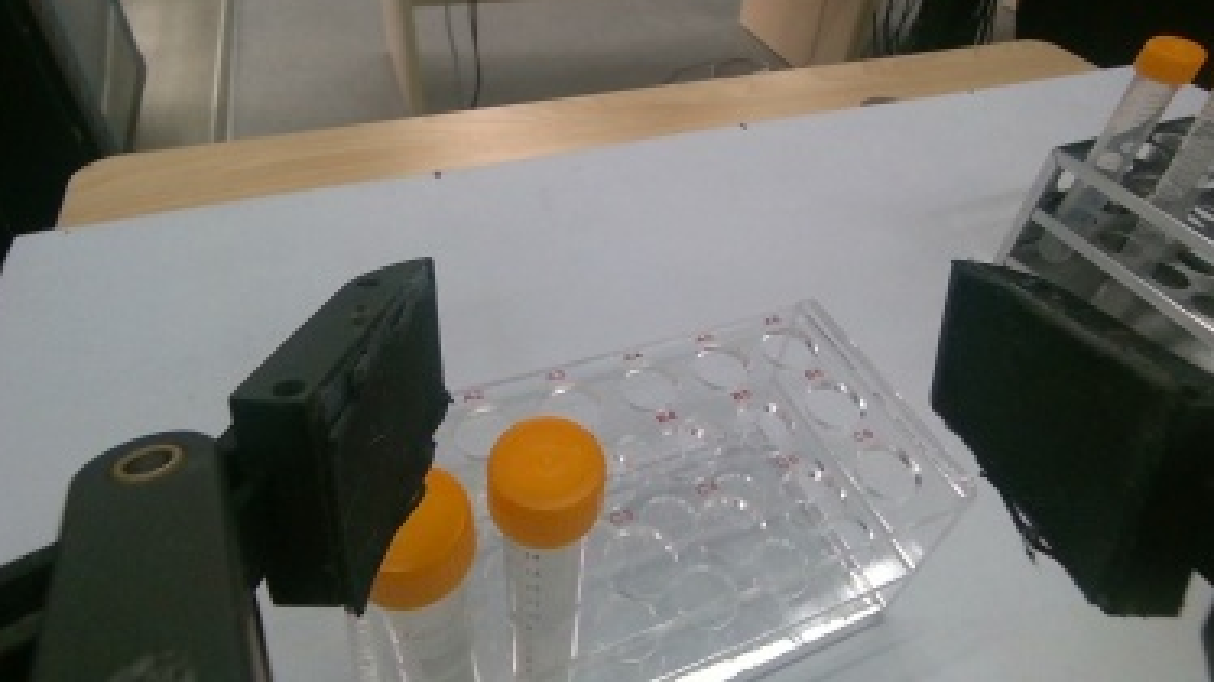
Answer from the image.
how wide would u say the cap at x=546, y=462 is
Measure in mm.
About 19 millimetres

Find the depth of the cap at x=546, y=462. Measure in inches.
About 4.8 inches

